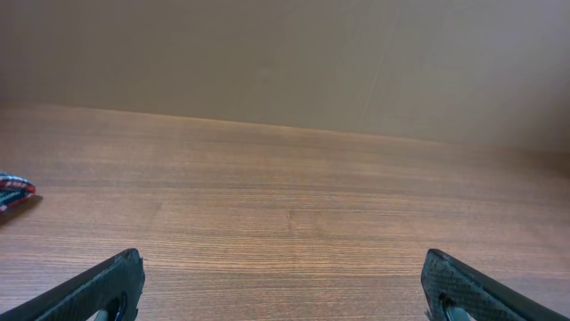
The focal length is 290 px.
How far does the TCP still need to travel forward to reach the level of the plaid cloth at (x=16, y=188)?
Approximately 20.5 cm
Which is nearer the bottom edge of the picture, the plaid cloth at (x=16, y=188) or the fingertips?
The fingertips
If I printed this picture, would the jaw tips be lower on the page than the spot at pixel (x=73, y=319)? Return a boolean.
False
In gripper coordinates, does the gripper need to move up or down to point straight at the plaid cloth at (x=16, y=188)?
Down
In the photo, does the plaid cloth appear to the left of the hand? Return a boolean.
True
